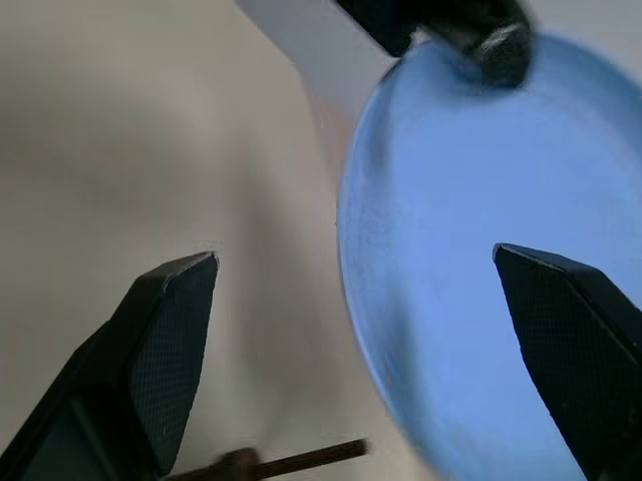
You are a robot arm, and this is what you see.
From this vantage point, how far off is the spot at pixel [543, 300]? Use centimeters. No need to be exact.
Its depth is about 8 centimeters.
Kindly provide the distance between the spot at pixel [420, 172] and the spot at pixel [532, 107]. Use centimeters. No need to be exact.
Looks like 7 centimeters.
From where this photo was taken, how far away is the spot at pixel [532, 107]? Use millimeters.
Maybe 182 millimeters.
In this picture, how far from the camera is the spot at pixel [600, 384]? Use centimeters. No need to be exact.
The camera is 7 centimeters from the spot at pixel [600, 384].
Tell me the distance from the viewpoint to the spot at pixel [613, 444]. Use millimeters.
Close to 64 millimeters.
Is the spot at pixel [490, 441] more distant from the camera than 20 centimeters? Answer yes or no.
No.
